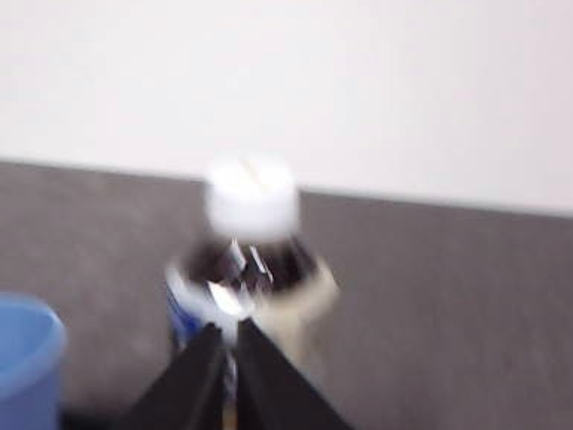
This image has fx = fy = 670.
Tell me how far into the scene the dark bottle sits, measured from the camera. -> approximately 0.23 meters
Tell me how far into the scene the surface at (x=536, y=3) sits, measured from the camera. -> approximately 0.66 meters
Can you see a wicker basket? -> no
how far away is the surface at (x=235, y=292) from the camera in this shot -> approximately 0.22 meters
